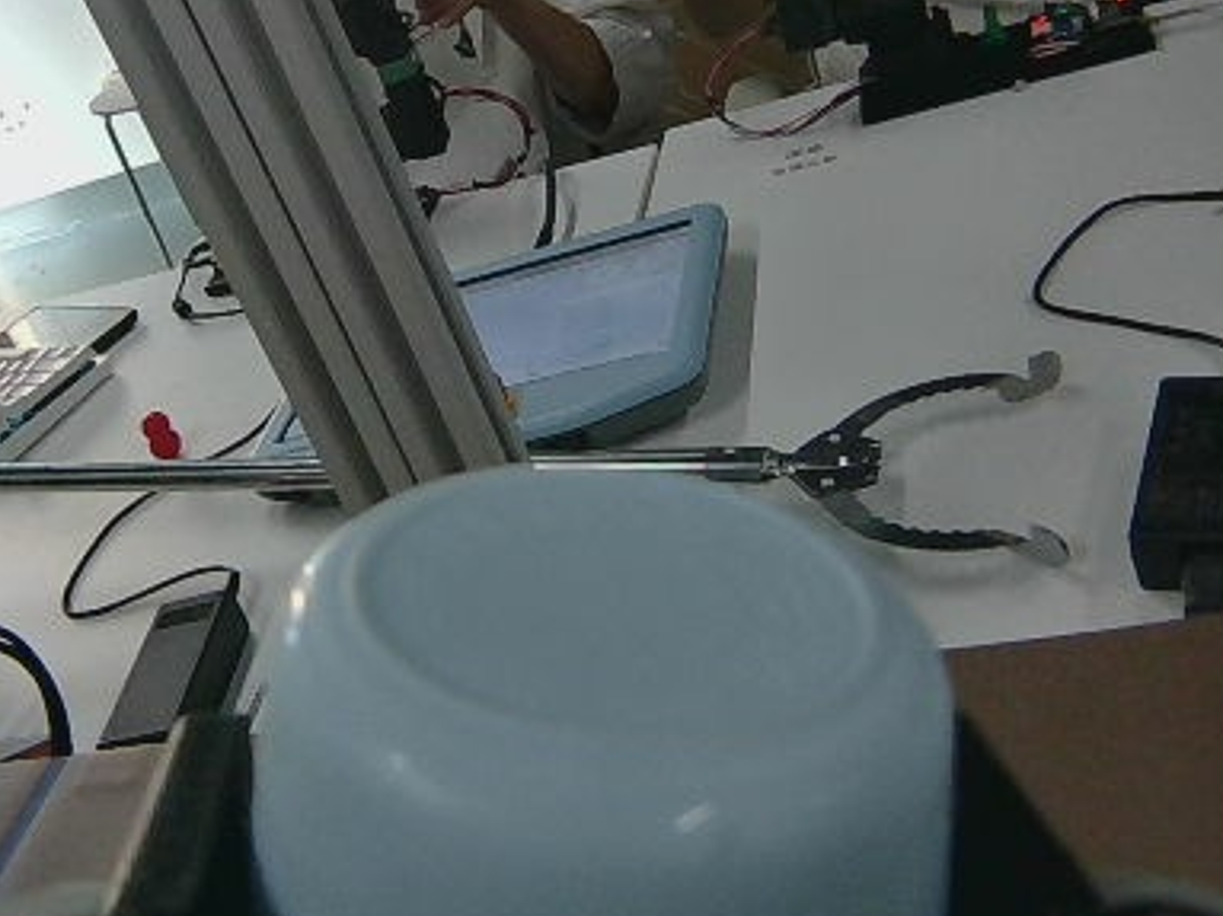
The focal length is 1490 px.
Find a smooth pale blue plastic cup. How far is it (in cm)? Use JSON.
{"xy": [605, 735], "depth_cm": 10.9}
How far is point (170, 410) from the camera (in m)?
1.107
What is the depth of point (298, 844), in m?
0.116
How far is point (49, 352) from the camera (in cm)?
122.4
